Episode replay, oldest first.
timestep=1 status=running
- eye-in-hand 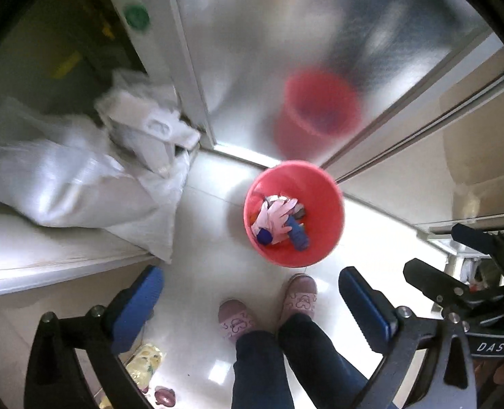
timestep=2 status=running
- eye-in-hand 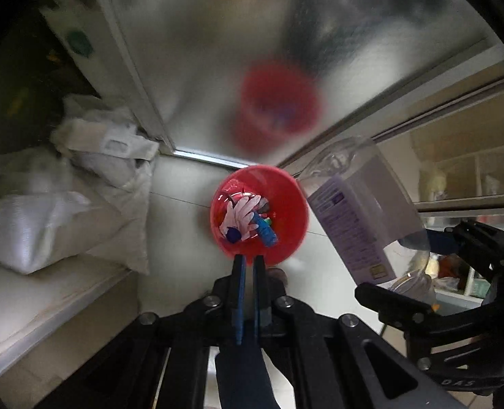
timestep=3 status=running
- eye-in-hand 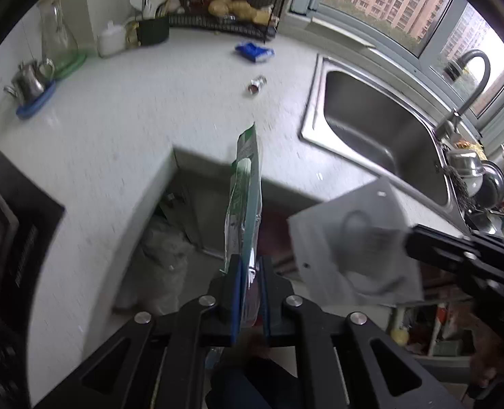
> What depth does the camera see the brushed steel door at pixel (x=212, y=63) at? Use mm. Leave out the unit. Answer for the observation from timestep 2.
195
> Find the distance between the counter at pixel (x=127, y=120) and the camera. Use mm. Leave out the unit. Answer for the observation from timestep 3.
247
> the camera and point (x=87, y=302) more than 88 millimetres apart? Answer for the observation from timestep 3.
Yes
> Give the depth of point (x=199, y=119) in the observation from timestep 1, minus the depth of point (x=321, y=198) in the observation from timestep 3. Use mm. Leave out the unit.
189
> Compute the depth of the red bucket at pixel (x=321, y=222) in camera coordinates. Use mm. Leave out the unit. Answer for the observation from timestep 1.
494
